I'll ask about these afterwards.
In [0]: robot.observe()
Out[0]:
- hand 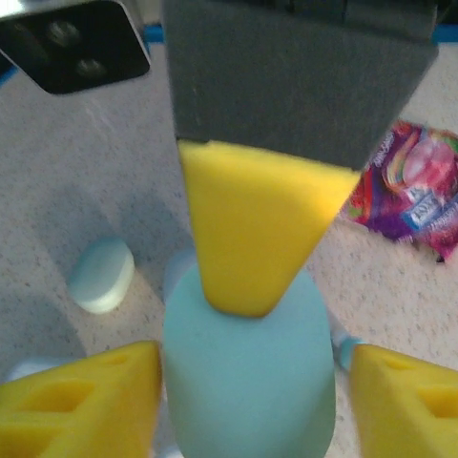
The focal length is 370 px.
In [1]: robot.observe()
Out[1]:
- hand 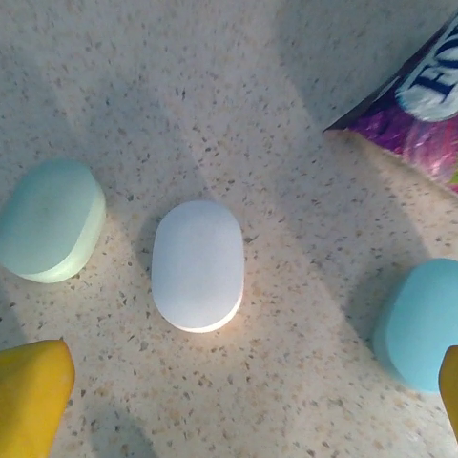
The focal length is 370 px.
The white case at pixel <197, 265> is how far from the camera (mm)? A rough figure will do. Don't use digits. One hundred sixty millimetres.
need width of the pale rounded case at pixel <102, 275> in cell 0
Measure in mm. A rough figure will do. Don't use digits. Forty-five millimetres.
